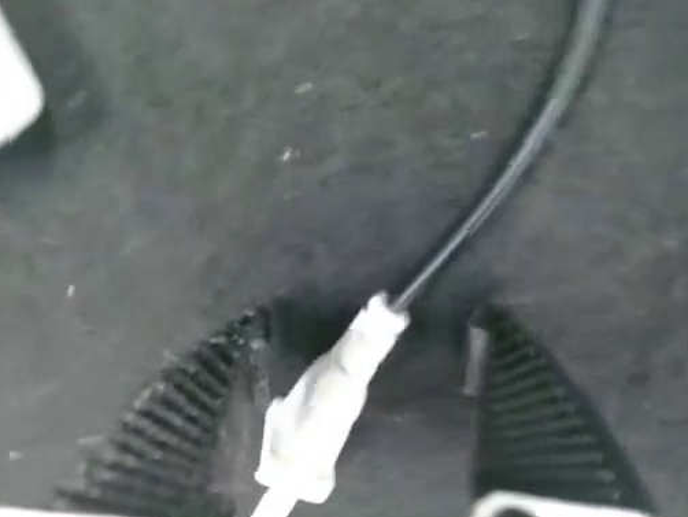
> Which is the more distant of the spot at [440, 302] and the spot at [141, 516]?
The spot at [440, 302] is the farther one.
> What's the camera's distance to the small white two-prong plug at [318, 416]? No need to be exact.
The depth is 12 cm.
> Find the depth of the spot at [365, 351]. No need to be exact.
Close to 12 cm.
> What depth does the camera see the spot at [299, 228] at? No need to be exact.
I'd say 11 cm.
